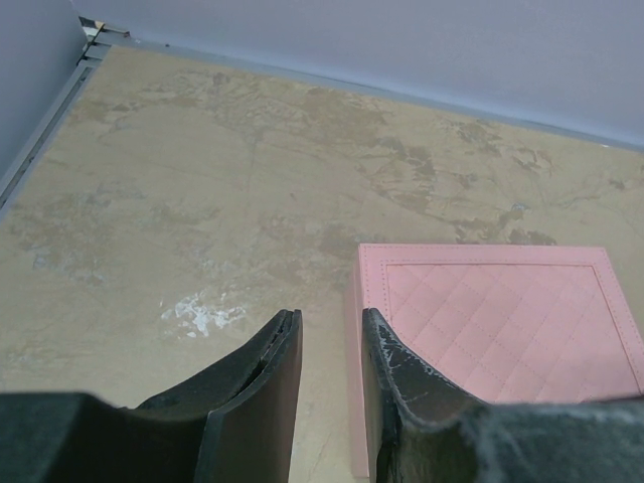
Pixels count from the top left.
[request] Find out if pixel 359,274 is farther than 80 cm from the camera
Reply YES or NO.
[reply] NO
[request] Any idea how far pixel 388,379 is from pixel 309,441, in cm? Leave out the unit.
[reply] 33.0
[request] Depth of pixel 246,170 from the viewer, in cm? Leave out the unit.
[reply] 51.2
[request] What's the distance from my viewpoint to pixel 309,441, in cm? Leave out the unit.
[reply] 37.7
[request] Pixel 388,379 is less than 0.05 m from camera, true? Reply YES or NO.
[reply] NO
